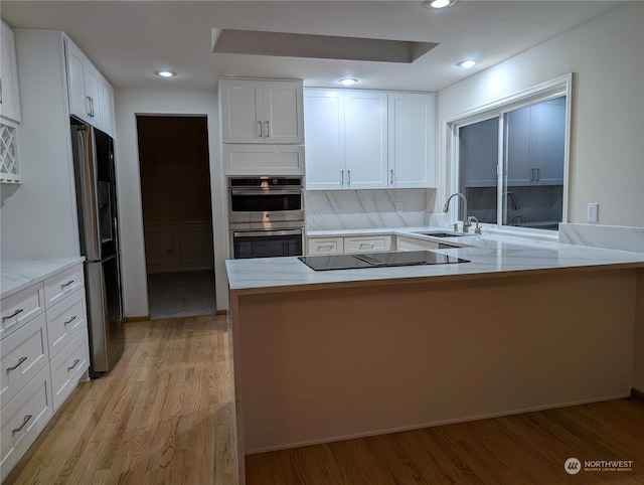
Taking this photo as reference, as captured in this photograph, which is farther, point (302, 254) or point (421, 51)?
point (302, 254)

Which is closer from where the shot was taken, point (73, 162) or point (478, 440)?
point (478, 440)

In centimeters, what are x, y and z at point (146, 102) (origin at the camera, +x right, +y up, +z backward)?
(-169, 135, -415)

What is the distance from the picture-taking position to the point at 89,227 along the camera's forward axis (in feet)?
9.48

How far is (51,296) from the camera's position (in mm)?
2361

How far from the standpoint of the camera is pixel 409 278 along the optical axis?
1.82 m

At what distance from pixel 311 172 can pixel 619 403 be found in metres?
3.03

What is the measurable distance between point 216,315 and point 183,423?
7.30 feet

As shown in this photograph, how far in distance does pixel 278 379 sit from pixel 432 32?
2367 millimetres

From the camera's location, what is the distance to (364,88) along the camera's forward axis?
4.26 meters

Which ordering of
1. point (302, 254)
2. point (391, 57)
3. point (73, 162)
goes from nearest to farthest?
point (73, 162) < point (391, 57) < point (302, 254)

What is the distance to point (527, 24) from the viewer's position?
8.96ft

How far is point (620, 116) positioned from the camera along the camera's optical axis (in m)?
2.52

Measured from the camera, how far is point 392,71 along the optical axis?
3.72 m

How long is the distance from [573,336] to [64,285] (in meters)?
2.94

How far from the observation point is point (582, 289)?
237 cm

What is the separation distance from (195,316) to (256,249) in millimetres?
1157

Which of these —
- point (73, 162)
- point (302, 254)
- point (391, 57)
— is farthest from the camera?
point (302, 254)

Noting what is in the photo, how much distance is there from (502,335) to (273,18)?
2.23 metres

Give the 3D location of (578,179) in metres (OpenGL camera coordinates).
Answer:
(1.69, 0.42, -2.84)

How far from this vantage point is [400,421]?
2.19 m

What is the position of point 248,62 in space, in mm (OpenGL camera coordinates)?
(-586, 1424, -3406)

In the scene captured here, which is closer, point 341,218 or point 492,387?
point 492,387
